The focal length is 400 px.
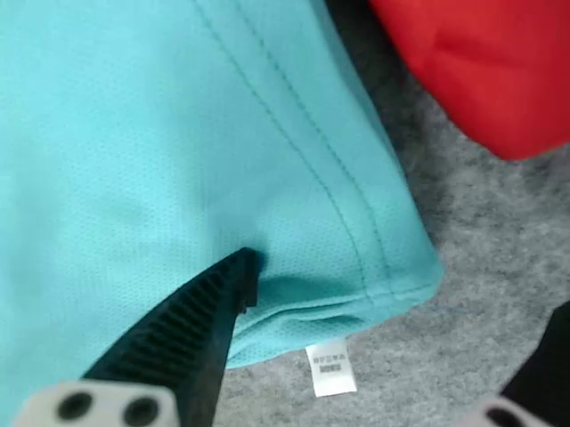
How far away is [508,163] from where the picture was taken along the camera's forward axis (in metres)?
0.109

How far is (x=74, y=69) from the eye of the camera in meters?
0.102

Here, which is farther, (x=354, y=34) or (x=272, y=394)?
(x=272, y=394)

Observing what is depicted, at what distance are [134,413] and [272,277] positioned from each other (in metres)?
0.059

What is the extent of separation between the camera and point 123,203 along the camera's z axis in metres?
0.119

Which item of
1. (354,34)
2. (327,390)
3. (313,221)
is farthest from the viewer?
(327,390)

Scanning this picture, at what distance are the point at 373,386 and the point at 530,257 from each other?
0.075m

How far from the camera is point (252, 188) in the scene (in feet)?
0.377

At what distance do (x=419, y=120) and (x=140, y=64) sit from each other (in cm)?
7.2

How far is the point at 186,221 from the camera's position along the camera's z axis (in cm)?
11.9

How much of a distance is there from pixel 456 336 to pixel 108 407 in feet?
0.380

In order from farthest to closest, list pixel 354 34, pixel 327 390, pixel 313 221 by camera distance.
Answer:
pixel 327 390
pixel 313 221
pixel 354 34

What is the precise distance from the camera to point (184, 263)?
0.411 ft

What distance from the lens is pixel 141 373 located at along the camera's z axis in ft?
0.271

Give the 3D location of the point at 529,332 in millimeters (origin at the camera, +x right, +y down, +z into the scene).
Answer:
(85, 43, 139)

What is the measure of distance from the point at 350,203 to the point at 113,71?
70 millimetres

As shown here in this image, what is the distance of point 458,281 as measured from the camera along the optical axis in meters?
0.129

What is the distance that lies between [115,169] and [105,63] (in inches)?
1.12

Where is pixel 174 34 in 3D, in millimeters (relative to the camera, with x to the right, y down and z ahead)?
(-25, -41, 97)

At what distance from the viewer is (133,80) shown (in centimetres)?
10.2

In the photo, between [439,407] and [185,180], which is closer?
[185,180]

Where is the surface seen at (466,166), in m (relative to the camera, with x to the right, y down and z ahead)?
(0.050, -0.011, 0.110)
